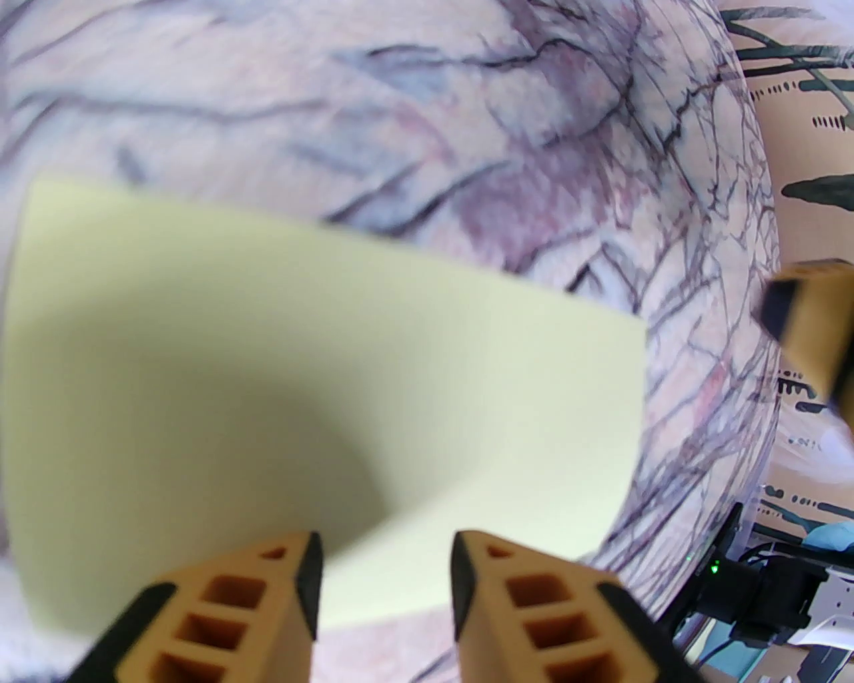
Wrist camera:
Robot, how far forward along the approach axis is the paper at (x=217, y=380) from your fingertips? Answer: Approx. 0.9 cm
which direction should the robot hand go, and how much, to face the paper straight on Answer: Left: 2.7 cm and up: 3.6 cm
